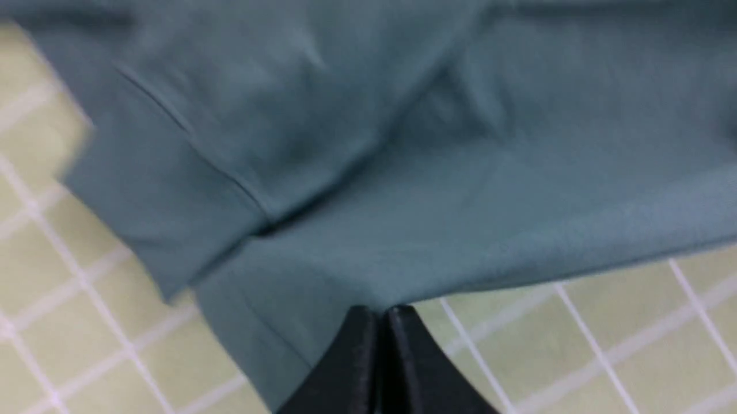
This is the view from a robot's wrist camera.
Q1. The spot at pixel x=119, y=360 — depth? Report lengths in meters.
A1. I'd say 0.254m.

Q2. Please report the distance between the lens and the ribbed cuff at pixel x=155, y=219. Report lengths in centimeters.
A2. 23.5cm from the camera.

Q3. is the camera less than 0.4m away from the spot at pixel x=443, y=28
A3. Yes.

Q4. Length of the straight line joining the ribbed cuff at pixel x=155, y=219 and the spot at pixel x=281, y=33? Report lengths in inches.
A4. My estimate is 3.9in.

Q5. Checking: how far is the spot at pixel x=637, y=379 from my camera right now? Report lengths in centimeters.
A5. Close to 23.3cm.

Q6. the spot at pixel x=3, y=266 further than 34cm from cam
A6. No.

